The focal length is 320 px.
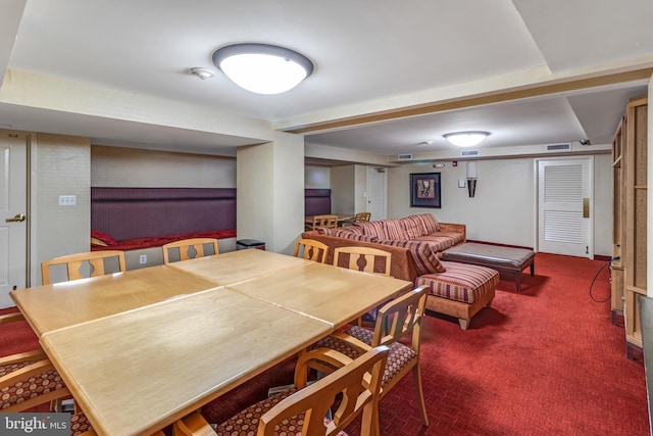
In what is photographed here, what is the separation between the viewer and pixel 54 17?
5.38 ft

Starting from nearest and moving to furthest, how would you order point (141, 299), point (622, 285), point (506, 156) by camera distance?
point (141, 299), point (622, 285), point (506, 156)

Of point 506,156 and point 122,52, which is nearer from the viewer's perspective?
point 122,52

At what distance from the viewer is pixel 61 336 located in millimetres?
1276

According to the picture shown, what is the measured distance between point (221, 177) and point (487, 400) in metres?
5.09

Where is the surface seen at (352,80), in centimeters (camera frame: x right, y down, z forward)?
(21, -110, 258)

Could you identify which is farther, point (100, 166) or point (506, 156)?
point (506, 156)

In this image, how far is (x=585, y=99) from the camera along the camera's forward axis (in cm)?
261

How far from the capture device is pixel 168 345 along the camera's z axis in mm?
1221

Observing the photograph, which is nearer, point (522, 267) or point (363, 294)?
point (363, 294)

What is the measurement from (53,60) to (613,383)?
4.30 m

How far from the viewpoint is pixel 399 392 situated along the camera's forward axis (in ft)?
6.73

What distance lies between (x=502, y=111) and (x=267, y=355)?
11.7 feet

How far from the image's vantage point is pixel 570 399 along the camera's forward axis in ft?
6.47

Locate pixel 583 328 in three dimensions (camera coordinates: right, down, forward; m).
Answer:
(2.36, 1.01, 2.98)

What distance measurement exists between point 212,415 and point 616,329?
11.3 feet

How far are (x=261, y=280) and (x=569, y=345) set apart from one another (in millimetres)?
2556

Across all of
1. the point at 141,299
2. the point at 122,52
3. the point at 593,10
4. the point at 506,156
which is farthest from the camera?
the point at 506,156

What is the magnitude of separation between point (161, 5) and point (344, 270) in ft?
6.07

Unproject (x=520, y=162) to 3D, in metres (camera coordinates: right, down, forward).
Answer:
(3.97, -1.12, 6.62)

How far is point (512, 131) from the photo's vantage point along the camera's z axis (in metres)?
4.58

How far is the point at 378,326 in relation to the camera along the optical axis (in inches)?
55.1

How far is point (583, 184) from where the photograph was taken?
586cm
